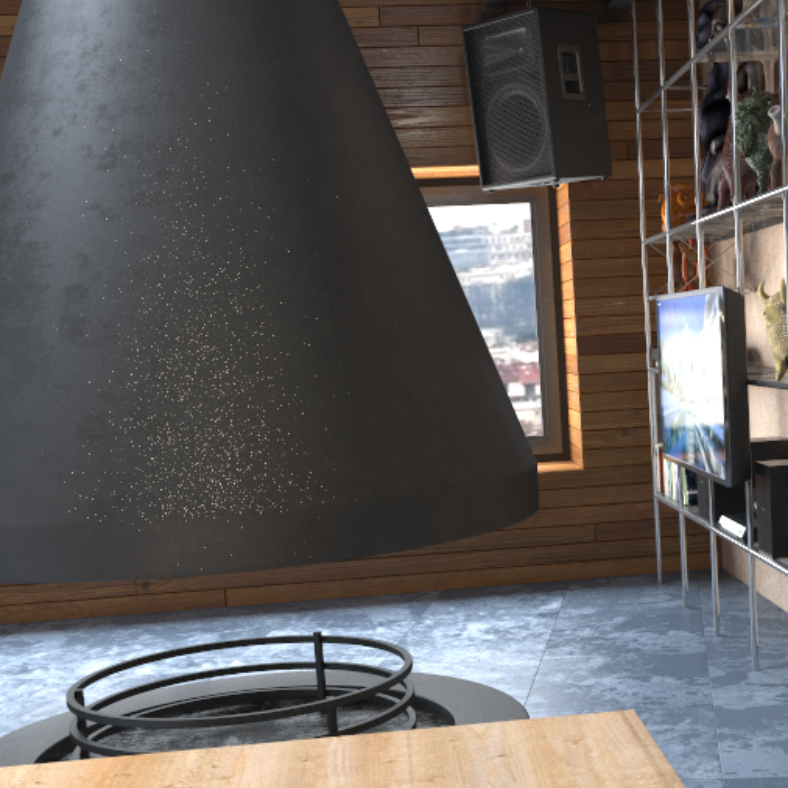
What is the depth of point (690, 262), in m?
5.816
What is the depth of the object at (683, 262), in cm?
604.2
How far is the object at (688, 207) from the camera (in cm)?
578.5
